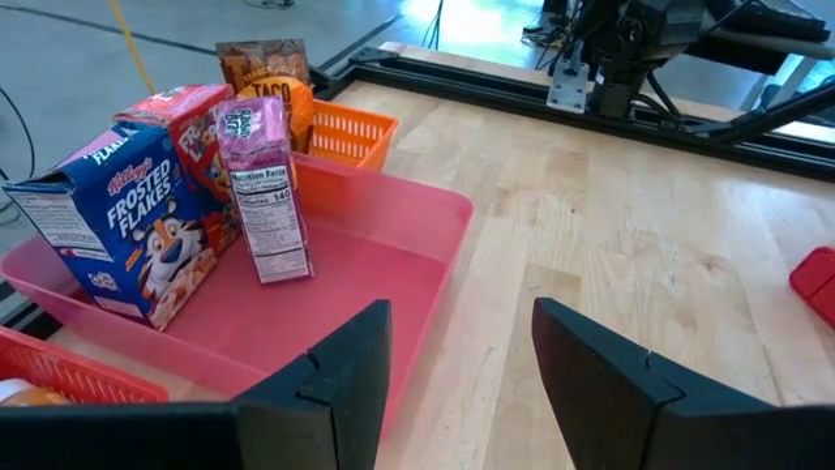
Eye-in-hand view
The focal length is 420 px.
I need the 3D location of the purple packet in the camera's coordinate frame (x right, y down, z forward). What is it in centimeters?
-9.6, -3.1, 26.3

